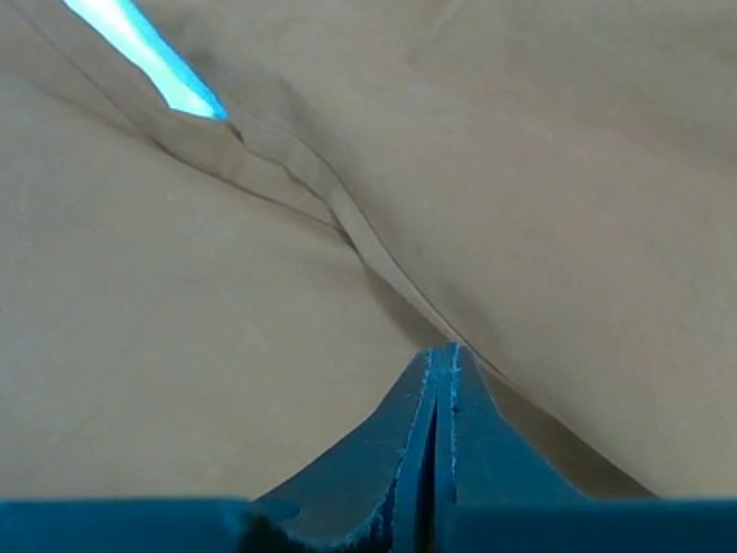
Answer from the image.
The photo places the point at x=712, y=474 at a depth of 0.231 m.
The photo places the point at x=132, y=474 at a depth of 0.307 m.
The photo places the point at x=385, y=482 at a depth of 0.085 m.
The photo places the point at x=619, y=198 at a depth of 0.279 m.
The photo places the point at x=72, y=387 at a depth of 0.325 m.
The photo places the point at x=515, y=225 at a depth of 0.277 m.
The depth of the point at x=645, y=308 is 0.256 m.
distance from the point at x=515, y=225 to the point at x=645, y=308 is roughly 0.056 m
